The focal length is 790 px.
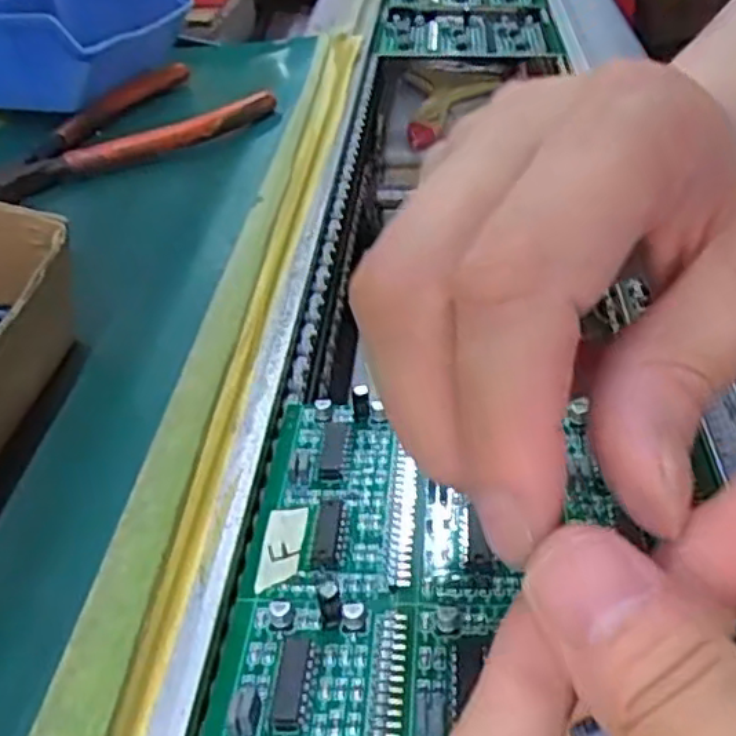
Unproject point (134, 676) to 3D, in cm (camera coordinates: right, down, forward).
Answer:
(-4.6, 6.1, 16.4)

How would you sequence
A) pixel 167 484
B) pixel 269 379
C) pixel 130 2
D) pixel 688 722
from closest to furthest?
pixel 688 722 < pixel 167 484 < pixel 269 379 < pixel 130 2

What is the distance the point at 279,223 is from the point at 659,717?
0.247 metres

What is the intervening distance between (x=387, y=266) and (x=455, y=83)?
0.604 meters

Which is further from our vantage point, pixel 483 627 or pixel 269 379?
pixel 269 379

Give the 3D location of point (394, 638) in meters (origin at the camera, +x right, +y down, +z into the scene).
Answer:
(0.006, 0.062, 0.183)

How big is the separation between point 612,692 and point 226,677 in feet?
0.334

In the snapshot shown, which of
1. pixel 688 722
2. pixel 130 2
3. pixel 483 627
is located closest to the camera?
pixel 688 722

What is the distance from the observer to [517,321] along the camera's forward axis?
110 millimetres

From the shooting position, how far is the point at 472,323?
0.375ft

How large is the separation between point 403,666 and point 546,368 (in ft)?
0.312

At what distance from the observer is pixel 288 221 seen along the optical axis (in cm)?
31.8

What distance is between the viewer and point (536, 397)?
0.367 ft

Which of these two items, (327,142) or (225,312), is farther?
(327,142)

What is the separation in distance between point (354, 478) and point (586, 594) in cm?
11.6

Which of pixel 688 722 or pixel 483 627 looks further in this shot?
pixel 483 627

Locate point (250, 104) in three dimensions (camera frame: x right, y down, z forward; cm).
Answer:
(-5.6, -12.8, 38.6)

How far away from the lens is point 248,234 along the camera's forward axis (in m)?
0.301

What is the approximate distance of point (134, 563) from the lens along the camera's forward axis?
7.34 inches

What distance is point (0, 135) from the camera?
0.403m

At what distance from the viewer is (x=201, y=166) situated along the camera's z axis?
367 millimetres

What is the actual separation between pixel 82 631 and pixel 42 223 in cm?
12.2

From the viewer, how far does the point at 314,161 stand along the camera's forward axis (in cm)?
36.8
